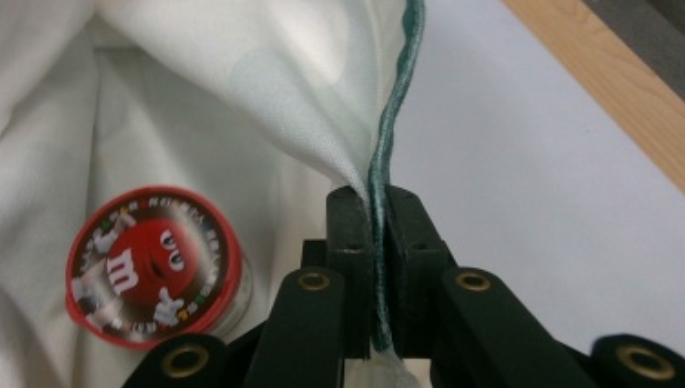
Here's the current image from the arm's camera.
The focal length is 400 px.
the point at (x=399, y=341) camera range (inches):
3.2
greater camera distance (the green-edged hem located at (x=378, y=215), the point at (x=305, y=370)):
green-edged hem located at (x=378, y=215)
the jar located at (x=153, y=266) camera distance (inches):
5.8
the point at (x=684, y=71) range from camera (inches):
44.3
viewer distance to the point at (x=177, y=323) (inches):
5.7
Euclidean distance the point at (x=684, y=71) to the point at (x=254, y=274) (inches):
55.5
viewer distance to the point at (x=356, y=312) (inches):
3.1
depth of the point at (x=658, y=122) (inches):
12.6
